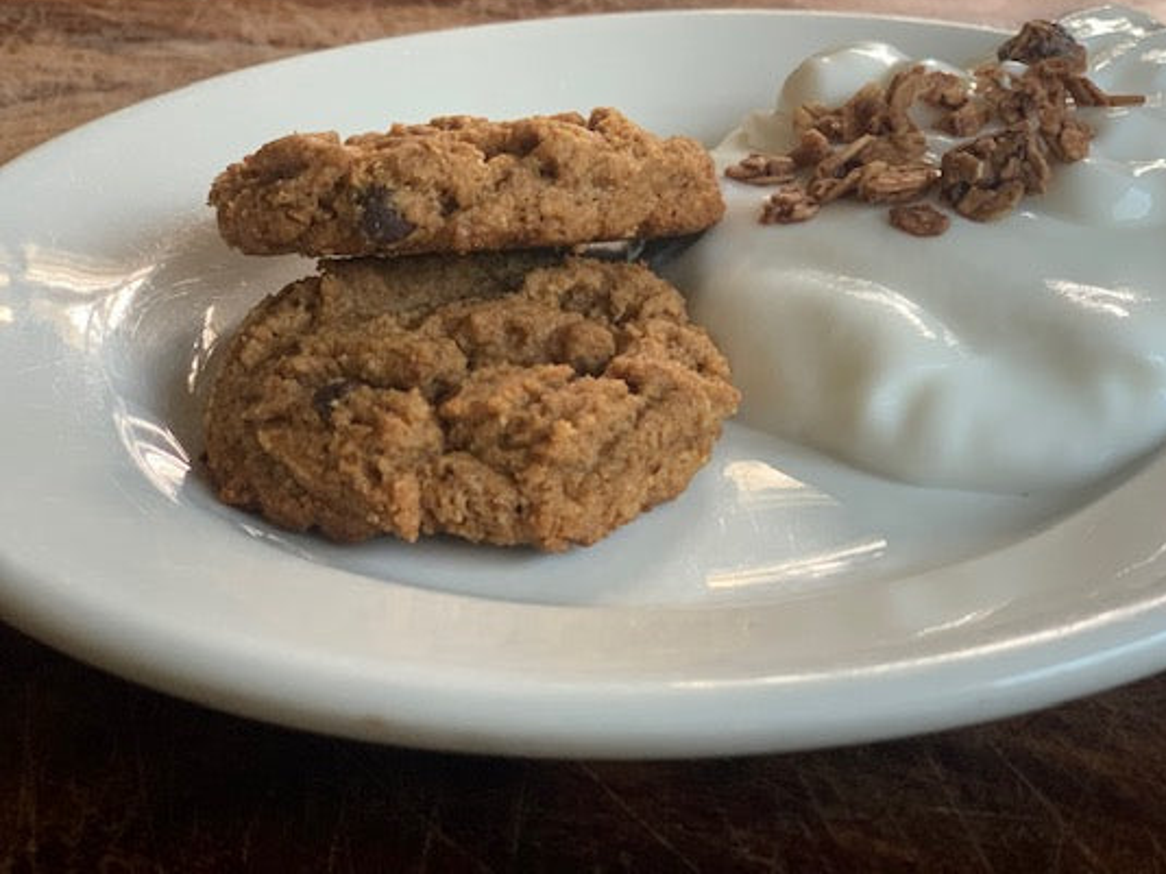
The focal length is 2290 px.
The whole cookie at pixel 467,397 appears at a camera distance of 11 inches.
